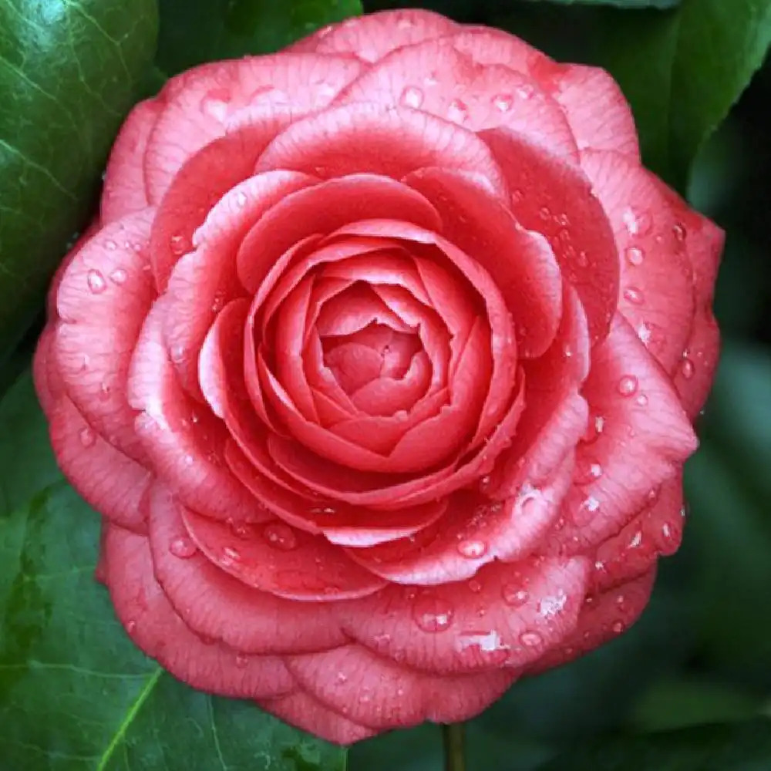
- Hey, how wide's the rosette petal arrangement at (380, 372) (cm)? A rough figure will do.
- I'd estimate 9 centimeters.
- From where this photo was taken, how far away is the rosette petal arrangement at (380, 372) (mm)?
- Estimated at 214 millimeters.
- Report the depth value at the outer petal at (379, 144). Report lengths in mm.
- Approximately 208 millimeters.
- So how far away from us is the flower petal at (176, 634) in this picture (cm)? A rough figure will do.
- Looks like 23 centimeters.
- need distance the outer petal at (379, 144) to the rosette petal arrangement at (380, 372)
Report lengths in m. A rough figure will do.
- Somewhere around 0.03 meters.
